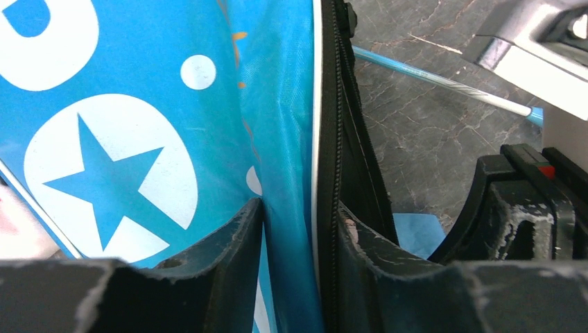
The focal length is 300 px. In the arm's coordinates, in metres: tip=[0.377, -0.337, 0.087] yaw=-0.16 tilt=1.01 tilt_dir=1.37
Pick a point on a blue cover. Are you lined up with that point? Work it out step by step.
Blue cover: at (156, 89)
Spot straight below the gripper: (294, 204)
Offset right in the image ~ -0.077 m
Offset up in the image ~ 0.065 m
Image right, in the arm's axes = (cos(yaw), sin(yaw)) = (cos(-0.16), sin(-0.16)) = (0.987, -0.159)
Image up, in the arm's axes = (-sin(yaw), cos(yaw)) = (0.159, 0.987)
Move = offset right * image right + offset up * image up = -0.077 * (0.987, -0.159) + 0.065 * (0.159, 0.987) = (-0.066, 0.076) m
Goal = tip + move = (0.377, -0.337) + (-0.066, 0.076) = (0.311, -0.261) m
Length of the move = sqrt((-0.066)**2 + 0.076**2) = 0.101 m
Lined up (within 0.02 m)? 0.101 >= 0.02, so no
